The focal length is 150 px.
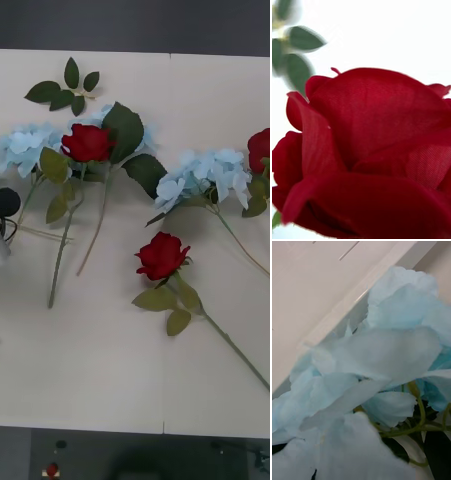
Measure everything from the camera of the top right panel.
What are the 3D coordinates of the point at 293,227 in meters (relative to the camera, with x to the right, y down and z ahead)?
(-0.121, 0.196, 0.264)

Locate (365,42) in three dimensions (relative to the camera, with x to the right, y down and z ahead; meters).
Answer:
(0.010, -0.125, 0.235)

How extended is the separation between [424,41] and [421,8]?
0.051 m

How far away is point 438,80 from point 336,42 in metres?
0.177

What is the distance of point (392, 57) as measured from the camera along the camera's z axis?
23.8cm

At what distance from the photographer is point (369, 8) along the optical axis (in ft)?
0.753

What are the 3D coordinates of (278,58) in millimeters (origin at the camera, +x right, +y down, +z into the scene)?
(-125, -96, 224)

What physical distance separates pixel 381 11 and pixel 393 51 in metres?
0.064

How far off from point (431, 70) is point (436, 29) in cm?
6.8

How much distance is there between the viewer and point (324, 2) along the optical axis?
0.227 m

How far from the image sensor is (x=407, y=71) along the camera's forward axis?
0.242 m

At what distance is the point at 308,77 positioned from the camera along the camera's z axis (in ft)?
0.765

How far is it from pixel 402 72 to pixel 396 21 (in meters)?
0.080

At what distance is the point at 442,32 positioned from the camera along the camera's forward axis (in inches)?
9.30

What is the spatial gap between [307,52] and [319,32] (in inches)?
1.44

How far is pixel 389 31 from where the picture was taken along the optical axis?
234mm

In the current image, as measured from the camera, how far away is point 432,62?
0.785ft

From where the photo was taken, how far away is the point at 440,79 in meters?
0.243
